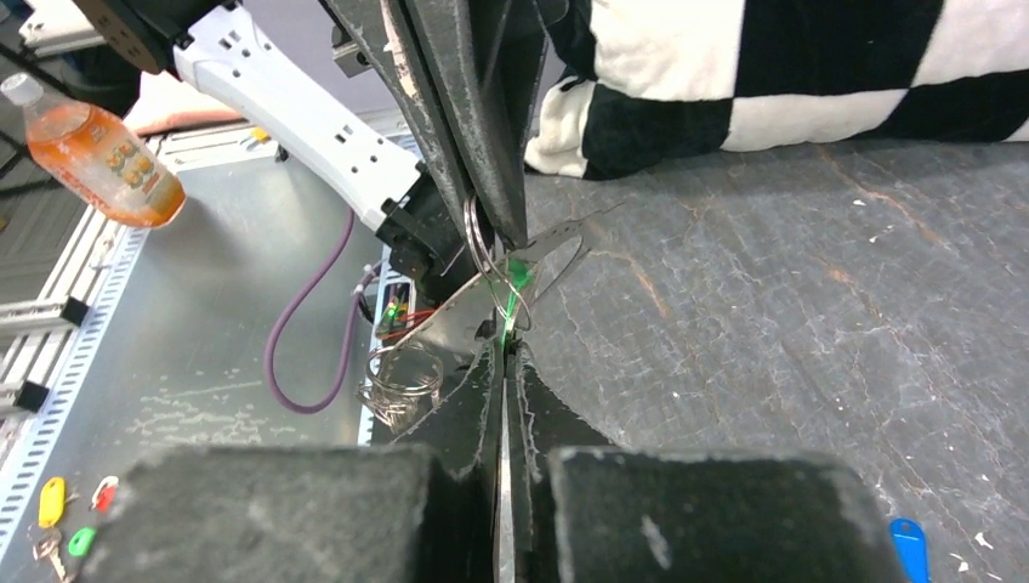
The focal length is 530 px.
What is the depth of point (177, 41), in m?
0.376
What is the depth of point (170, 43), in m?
0.378
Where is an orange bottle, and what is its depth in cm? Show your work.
Location: (97, 152)
Endpoints: (62, 183), (114, 116)
Size in the image = sqrt((114 - 62)^2 + (183 - 116)^2) = 85 px
Actual size: about 10.1 cm
Depth = focal length * actual size / size in the image = 530 * 10.1 / 85 = 63.0 cm
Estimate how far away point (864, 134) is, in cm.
55.3
